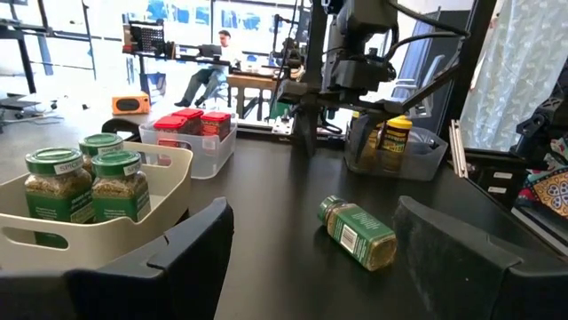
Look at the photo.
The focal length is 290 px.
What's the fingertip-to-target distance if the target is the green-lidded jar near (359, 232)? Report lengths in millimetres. Around 250 millimetres to the green-lidded jar near (359, 232).
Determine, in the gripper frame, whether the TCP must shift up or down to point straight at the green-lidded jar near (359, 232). Shift down.
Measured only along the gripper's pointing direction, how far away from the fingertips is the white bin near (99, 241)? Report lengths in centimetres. 12.5 centimetres along the approach axis.
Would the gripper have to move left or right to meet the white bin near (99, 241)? The answer is left.
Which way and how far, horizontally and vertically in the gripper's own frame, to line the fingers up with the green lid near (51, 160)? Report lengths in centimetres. Move the gripper 24.3 centimetres left and 3.8 centimetres down.
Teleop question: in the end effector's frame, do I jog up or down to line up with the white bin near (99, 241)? For pointing at the white bin near (99, 241), the required vertical shift in gripper coordinates is down.
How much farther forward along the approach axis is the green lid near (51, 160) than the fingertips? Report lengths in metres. Roughly 0.168 metres.
